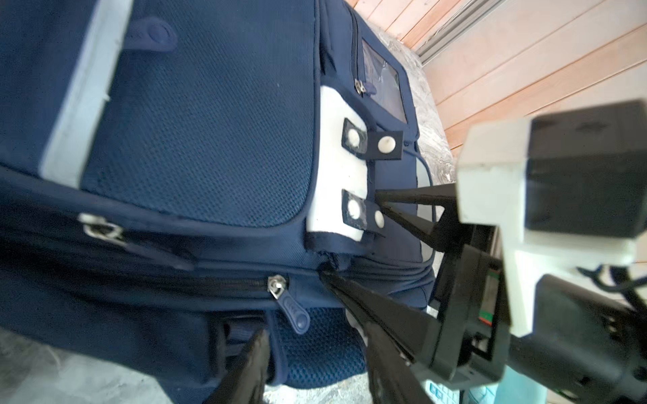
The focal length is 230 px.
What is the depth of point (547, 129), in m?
0.07
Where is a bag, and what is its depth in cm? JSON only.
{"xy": [210, 131], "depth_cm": 11.3}
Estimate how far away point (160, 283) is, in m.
0.12
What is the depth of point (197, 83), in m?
0.11
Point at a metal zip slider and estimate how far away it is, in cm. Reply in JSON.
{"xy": [297, 316], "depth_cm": 14.2}
